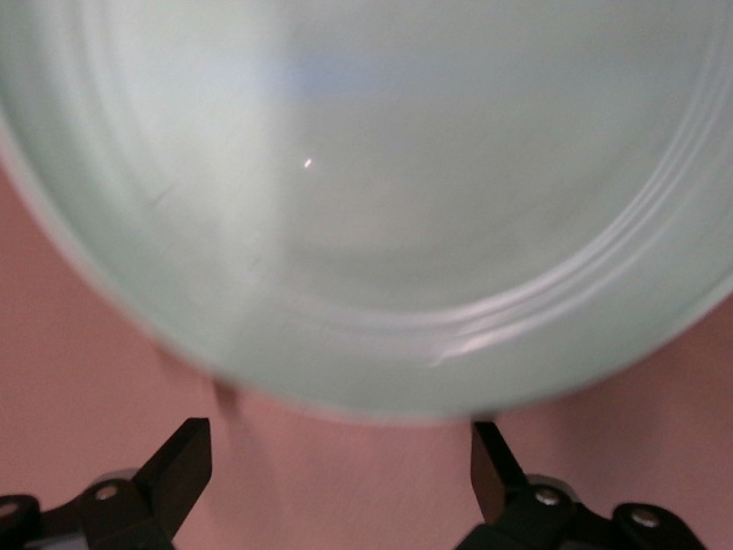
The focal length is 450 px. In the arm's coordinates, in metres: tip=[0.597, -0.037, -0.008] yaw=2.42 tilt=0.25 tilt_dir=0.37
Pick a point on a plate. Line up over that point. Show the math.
Plate: at (367, 206)
Spot straight below the gripper: (342, 447)
Offset right in the image: about 0.012 m
Offset up in the image: about 0.089 m
Image right, in the arm's axes = (cos(yaw), sin(yaw)) = (cos(2.42), sin(2.42)) = (-0.751, 0.661)
Image up, in the arm's axes = (-sin(yaw), cos(yaw)) = (-0.661, -0.751)
Move = offset right * image right + offset up * image up = 0.012 * (-0.751, 0.661) + 0.089 * (-0.661, -0.751) = (-0.068, -0.059) m
Target = tip + move = (0.597, -0.037) + (-0.068, -0.059) = (0.529, -0.096) m
Distance to move = sqrt((-0.068)^2 + (-0.059)^2) = 0.090 m
Lined up already (within 0.02 m)? 0.090 >= 0.02, so no
